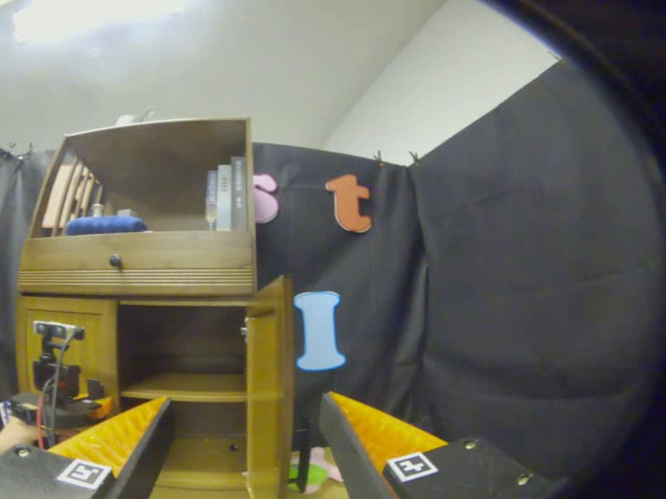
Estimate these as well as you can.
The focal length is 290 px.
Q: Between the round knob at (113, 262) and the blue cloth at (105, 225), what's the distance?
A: Approx. 0.132 meters
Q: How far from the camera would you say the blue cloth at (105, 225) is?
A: Approx. 0.472 meters
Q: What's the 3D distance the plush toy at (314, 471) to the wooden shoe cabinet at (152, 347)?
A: Approx. 0.627 meters
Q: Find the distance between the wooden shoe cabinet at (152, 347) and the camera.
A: Approx. 0.668 meters
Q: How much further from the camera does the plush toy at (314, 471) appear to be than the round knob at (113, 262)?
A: Approx. 0.087 meters
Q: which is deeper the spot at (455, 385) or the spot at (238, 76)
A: The spot at (238, 76)
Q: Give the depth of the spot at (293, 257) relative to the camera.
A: Approx. 1.000 meters
